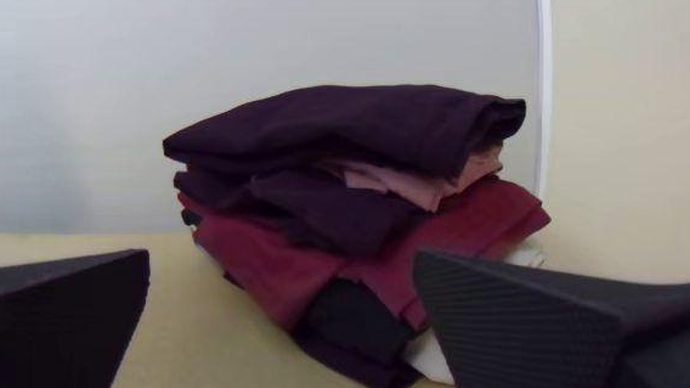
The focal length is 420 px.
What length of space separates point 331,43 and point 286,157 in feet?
1.09

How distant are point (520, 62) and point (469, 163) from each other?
501 millimetres

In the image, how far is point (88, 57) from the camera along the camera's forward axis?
50.5 cm

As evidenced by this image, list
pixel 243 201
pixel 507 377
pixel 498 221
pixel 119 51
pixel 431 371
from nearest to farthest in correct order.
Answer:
1. pixel 507 377
2. pixel 431 371
3. pixel 498 221
4. pixel 243 201
5. pixel 119 51

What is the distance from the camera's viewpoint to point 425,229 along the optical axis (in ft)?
0.90

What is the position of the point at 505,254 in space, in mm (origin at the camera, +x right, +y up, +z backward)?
(122, -47, -298)

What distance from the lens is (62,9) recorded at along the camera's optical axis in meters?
0.47

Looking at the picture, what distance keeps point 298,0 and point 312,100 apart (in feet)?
0.98

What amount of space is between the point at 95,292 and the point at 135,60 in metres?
0.56

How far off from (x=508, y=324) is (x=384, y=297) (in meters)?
0.19

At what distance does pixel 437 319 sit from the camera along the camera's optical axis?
0.321ft

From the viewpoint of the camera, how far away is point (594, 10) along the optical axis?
1.773 feet

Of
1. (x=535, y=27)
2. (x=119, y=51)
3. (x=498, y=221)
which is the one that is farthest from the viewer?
(x=535, y=27)

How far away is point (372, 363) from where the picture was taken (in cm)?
27.0

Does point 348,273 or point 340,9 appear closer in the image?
point 348,273

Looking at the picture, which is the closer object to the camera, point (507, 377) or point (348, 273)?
point (507, 377)

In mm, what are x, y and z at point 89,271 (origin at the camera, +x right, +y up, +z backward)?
(-48, -16, -68)

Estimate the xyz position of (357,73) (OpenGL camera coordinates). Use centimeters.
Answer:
(2.1, 18.1, -61.4)

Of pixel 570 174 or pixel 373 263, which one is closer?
pixel 373 263

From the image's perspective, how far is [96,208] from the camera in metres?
0.56

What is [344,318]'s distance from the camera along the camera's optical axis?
28.4 centimetres

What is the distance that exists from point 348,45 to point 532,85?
0.36m

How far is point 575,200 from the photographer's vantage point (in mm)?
666
